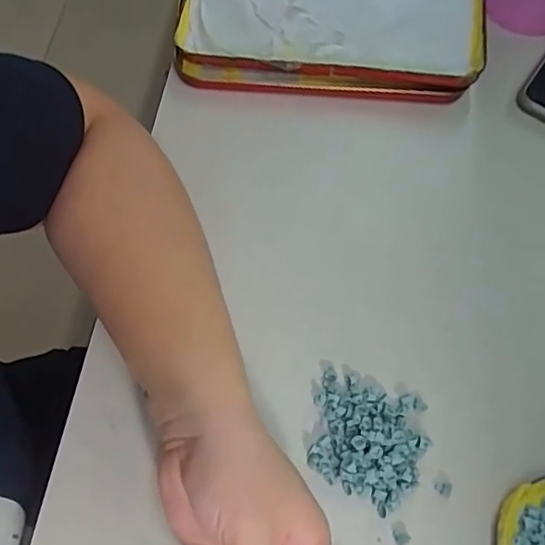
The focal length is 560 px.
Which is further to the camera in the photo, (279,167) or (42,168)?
(279,167)

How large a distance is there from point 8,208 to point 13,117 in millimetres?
54

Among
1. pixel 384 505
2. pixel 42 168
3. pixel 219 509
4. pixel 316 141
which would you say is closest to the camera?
pixel 219 509

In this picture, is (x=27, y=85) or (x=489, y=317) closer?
(x=27, y=85)

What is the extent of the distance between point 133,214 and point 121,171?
0.090 ft

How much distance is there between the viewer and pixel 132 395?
0.329 meters

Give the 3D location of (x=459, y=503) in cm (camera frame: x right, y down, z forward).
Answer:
(11.0, 13.6, 31.8)

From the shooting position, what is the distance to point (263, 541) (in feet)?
0.798

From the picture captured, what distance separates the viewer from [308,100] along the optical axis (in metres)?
0.473

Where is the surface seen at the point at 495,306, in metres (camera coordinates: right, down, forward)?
(0.199, 0.032, 0.500)

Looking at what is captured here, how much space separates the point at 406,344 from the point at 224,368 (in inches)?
11.68

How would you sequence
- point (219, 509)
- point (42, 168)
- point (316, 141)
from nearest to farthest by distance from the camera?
point (219, 509) < point (42, 168) < point (316, 141)

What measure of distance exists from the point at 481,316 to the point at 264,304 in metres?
0.204

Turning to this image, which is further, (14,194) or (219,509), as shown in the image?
(14,194)

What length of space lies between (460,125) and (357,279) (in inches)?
6.17

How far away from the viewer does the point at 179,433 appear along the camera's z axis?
27.5 cm

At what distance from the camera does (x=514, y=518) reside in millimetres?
308

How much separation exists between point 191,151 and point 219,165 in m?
0.026

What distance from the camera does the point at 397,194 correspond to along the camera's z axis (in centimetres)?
49.6

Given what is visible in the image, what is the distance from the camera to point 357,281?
0.529m

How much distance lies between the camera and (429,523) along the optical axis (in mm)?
317

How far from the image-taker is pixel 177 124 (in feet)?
1.600

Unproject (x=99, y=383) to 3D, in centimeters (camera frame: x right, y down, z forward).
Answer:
(-10.4, 6.8, 33.3)
